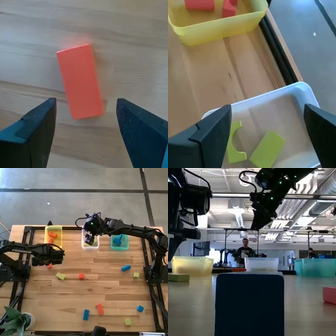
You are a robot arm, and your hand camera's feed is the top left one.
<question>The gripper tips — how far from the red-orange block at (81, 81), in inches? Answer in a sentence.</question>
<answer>The Euclidean distance from the gripper fingertips to the red-orange block at (81, 81) is 1.3 in.</answer>
